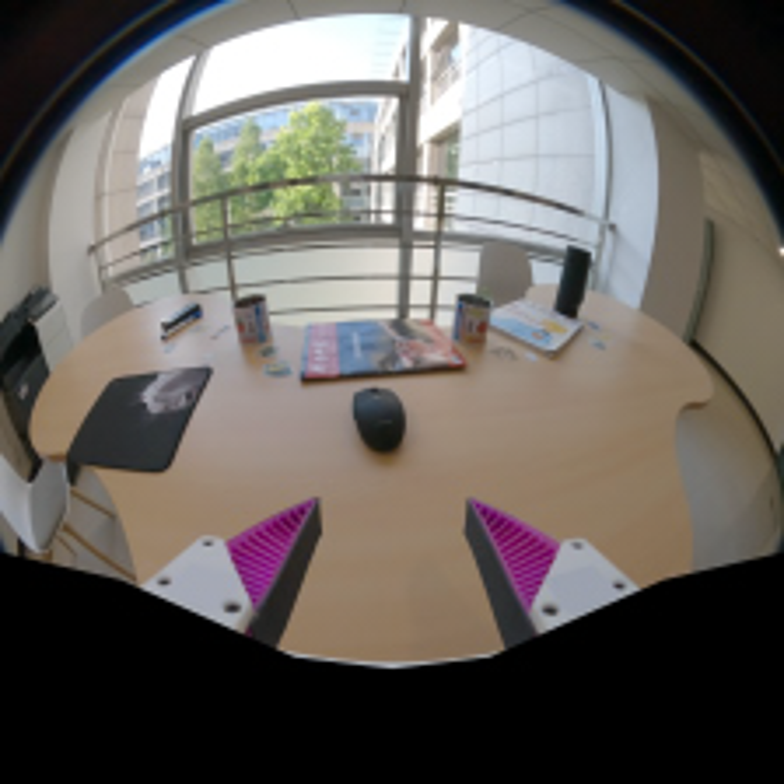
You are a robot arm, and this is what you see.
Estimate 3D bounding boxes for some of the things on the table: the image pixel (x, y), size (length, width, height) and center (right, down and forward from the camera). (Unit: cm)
- black computer mouse: [379, 418], [7.8, 6.3, 4.0], [-1.6, 3.4, 37.7] cm

